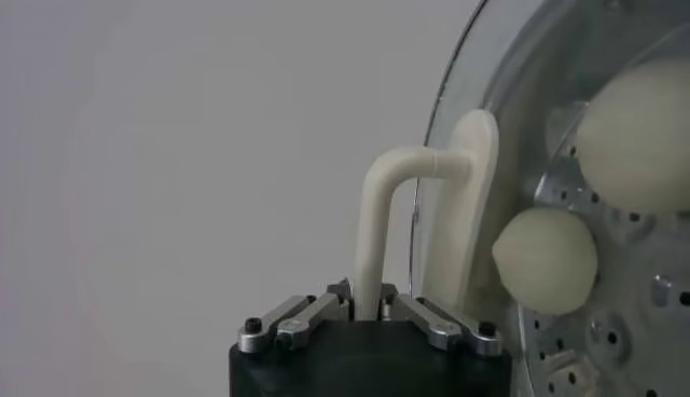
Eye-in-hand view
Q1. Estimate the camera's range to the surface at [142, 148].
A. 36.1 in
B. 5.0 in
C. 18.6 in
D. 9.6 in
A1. C

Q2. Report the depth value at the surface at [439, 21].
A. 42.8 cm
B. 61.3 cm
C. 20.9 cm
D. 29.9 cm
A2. A

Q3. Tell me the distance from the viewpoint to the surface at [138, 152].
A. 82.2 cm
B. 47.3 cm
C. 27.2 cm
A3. B

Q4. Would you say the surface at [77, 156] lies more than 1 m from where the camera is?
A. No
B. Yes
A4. A

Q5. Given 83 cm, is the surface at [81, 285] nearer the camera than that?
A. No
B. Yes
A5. B

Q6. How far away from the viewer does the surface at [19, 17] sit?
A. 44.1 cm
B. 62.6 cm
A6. A

